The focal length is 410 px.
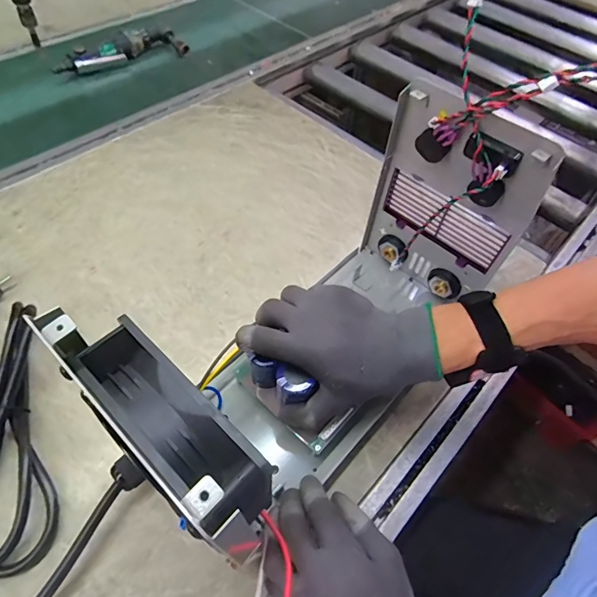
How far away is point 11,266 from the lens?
0.50 metres

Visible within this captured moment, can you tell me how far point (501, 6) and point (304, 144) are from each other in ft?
3.25

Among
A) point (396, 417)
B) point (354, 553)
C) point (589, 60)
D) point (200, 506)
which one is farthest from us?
point (589, 60)

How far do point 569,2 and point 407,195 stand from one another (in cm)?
135.3

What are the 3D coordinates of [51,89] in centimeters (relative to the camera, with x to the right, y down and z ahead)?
(-42.8, -36.1, 71.5)

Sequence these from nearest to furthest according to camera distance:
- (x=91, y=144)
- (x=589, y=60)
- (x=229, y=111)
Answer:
(x=91, y=144) < (x=229, y=111) < (x=589, y=60)

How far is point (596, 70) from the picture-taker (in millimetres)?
1047

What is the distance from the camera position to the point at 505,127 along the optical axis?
307mm

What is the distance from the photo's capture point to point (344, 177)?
24.83 inches

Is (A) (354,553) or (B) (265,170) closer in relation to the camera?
(A) (354,553)

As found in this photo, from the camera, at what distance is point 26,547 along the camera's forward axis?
345mm

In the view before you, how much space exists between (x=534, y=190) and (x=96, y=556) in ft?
1.51

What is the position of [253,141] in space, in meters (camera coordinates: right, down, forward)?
(-0.072, -0.254, 0.668)

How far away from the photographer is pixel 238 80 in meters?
0.78

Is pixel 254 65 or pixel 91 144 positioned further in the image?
pixel 254 65

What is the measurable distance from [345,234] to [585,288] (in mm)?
303

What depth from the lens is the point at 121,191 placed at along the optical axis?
0.59 meters

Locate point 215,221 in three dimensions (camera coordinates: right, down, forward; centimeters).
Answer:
(-11.4, -10.5, 56.3)

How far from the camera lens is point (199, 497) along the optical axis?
0.523 feet

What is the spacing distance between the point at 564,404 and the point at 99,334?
1232mm

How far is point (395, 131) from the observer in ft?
1.27

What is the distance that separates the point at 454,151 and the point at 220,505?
1.072 ft

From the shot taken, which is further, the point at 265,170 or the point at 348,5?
the point at 348,5
